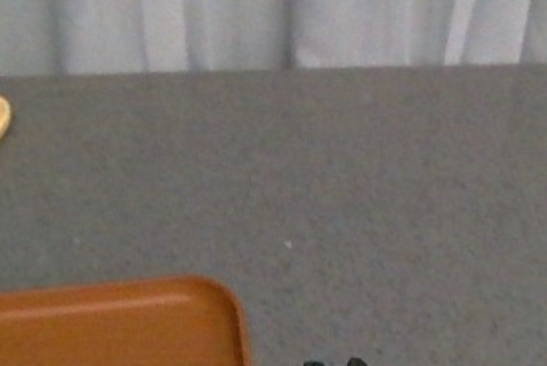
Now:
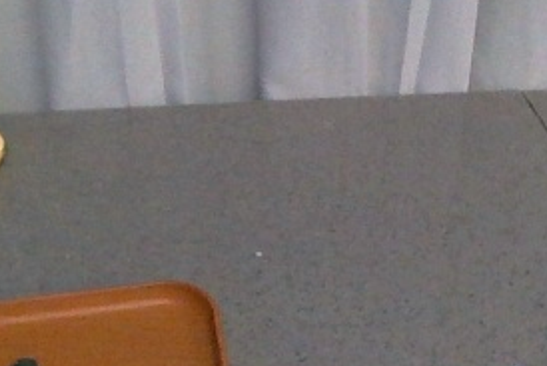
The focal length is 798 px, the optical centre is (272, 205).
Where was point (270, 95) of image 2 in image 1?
[302, 61]
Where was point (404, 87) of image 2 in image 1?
[449, 56]
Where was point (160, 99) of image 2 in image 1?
[182, 63]
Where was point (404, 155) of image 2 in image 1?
[449, 133]
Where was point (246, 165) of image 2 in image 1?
[275, 140]
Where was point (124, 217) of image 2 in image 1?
[140, 197]
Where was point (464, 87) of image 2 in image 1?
[515, 57]
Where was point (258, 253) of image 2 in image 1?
[287, 243]
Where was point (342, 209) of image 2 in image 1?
[381, 194]
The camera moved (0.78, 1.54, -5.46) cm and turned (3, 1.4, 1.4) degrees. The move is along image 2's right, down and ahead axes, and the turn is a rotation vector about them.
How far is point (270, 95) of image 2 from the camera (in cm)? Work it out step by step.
Same point in image 1: (302, 61)
Lens distortion: small
Corrected for the turn = (302, 61) rotated by (-3, -1.4, -1.4) degrees = (279, 103)
Parallax in x = 279 - 270 = 9 px, too small to triangulate
Depth by eye: about 69.5 cm
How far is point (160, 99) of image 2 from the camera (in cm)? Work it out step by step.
Same point in image 1: (182, 63)
Lens distortion: small
Corrected for the turn = (182, 63) rotated by (-3, -1.4, -1.4) degrees = (160, 108)
Parallax in y = 108 - 99 = 9 px, too small to triangulate
Depth by eye: about 69.7 cm
